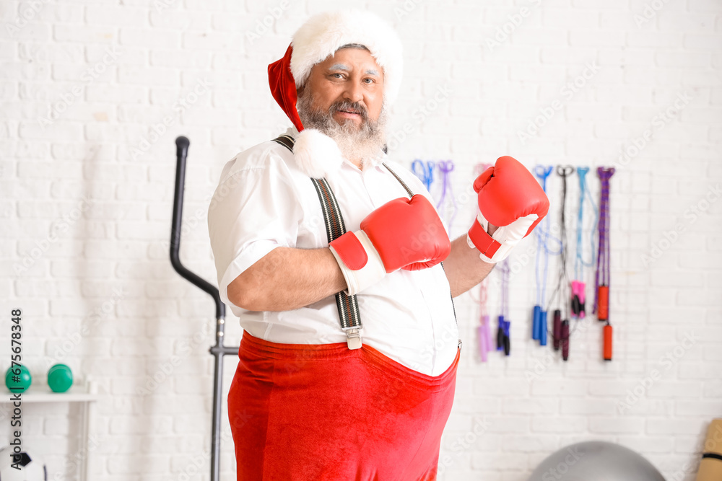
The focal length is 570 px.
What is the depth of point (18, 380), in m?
2.19
